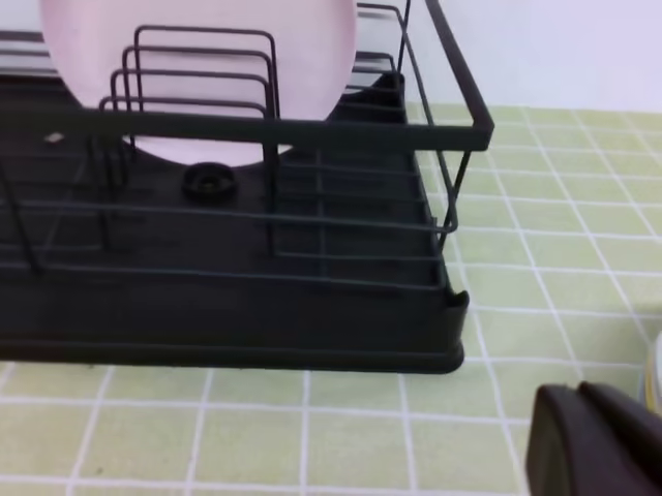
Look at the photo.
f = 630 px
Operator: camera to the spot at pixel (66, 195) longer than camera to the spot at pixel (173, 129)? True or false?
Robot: True
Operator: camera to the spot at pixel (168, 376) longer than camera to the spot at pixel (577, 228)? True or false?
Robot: False
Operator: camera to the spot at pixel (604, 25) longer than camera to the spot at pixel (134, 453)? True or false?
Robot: True
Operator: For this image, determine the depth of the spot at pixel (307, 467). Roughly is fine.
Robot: 0.28 metres
